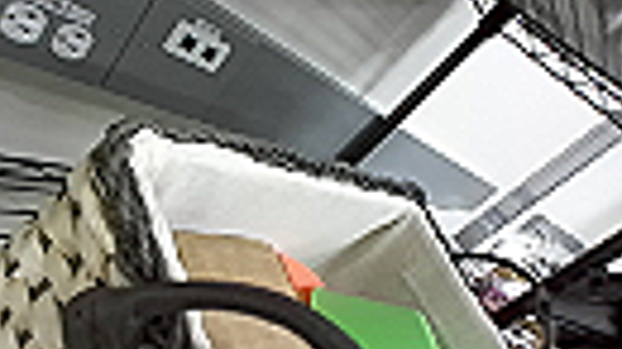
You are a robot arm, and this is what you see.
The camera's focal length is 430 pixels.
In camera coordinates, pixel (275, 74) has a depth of 53.3 cm.
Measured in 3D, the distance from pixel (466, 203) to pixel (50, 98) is 119.4 cm.
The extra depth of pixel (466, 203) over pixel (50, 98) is 91.8 cm.
